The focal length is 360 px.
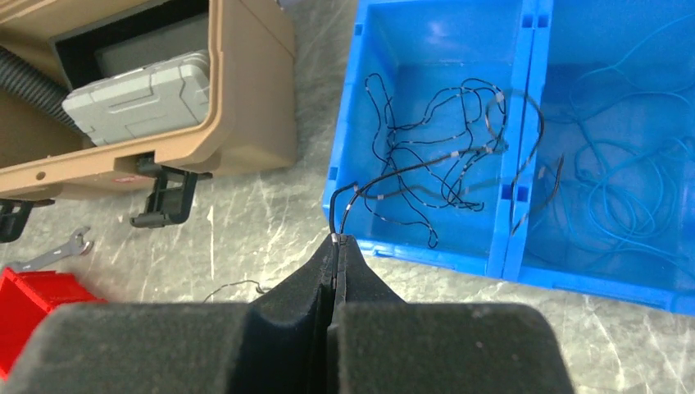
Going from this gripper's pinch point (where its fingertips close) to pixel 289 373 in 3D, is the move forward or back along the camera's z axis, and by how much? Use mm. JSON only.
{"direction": "back", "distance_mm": 97}

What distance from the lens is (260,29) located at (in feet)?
1.28

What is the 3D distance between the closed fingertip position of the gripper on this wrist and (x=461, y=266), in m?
0.20

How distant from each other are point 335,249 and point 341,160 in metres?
0.20

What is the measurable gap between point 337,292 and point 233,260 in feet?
1.37

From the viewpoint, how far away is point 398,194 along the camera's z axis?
0.40m

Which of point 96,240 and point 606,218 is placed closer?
point 606,218

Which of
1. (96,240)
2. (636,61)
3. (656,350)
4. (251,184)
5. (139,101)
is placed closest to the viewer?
(656,350)

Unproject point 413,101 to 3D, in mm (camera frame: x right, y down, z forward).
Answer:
(68, -108, 409)

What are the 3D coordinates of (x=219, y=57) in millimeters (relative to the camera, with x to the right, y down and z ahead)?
(-113, -115, 296)

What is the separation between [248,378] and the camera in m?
0.04

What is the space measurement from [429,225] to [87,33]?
1.598 ft

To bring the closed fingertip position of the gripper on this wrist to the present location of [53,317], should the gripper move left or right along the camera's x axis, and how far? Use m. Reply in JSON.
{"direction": "left", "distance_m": 0.022}

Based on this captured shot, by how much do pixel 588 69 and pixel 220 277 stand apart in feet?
1.59

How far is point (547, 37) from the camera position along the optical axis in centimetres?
26.7

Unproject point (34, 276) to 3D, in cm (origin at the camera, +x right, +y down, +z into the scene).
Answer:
(-46.5, 11.8, 51.3)

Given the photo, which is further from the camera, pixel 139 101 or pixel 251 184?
pixel 251 184

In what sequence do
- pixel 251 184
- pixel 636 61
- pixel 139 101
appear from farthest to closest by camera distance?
pixel 251 184 → pixel 139 101 → pixel 636 61

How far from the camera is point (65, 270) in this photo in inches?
22.76

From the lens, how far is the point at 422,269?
381mm

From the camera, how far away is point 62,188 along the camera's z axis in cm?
45.7

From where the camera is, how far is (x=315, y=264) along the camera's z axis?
0.11m

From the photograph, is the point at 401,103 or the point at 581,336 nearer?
the point at 581,336

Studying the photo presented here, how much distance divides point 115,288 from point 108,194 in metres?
0.14

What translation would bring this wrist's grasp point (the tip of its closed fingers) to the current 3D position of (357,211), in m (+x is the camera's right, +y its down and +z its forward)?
(0.010, -0.002, 0.218)

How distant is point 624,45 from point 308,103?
1.102 feet

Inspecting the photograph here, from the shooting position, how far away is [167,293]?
49.7 centimetres
